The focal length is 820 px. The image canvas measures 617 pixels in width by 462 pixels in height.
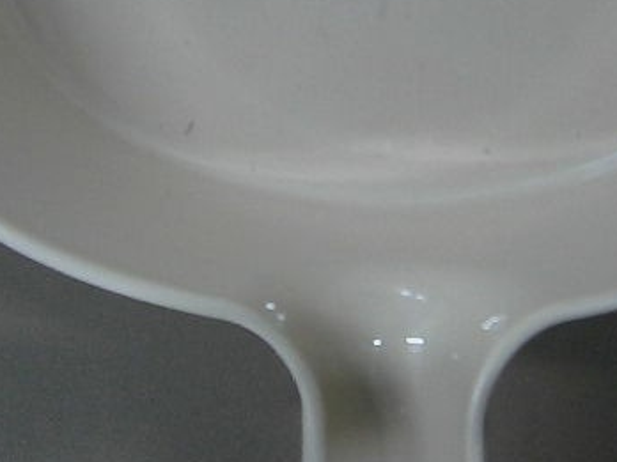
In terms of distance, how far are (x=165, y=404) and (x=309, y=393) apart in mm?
104

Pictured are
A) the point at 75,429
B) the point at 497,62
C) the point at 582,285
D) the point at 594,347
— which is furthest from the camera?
the point at 75,429

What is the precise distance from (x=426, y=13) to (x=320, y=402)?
90 mm

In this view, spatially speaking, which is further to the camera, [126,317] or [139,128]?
[126,317]

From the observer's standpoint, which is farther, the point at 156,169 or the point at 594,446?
the point at 594,446

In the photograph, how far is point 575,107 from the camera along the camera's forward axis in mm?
184

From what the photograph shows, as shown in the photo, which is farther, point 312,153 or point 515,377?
point 515,377

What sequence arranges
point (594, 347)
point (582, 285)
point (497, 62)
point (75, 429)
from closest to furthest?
point (582, 285)
point (497, 62)
point (594, 347)
point (75, 429)

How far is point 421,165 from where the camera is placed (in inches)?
7.42

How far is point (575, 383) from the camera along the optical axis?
23.1 centimetres

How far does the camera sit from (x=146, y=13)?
0.19m

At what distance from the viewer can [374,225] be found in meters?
0.18

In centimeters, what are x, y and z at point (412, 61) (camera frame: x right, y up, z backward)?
(2.4, 3.9, -18.7)

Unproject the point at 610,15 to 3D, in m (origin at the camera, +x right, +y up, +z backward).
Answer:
(0.067, 0.048, -0.180)

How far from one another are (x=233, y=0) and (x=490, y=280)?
3.45 inches

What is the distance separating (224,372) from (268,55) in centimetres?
9.7

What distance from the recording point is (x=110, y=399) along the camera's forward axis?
24.7cm

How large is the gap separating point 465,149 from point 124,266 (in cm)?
8.1

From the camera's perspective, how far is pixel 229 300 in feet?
0.52

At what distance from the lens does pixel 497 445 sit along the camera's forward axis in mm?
239

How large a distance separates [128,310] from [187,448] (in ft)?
0.15

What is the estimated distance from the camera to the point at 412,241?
0.568ft

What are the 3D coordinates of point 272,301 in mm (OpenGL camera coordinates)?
(-7, -14, -160)
